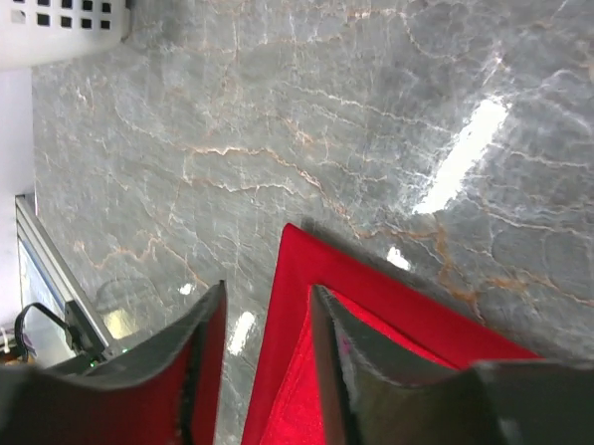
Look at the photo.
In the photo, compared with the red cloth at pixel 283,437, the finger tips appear higher.
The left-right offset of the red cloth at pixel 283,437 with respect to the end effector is 7mm to the right.
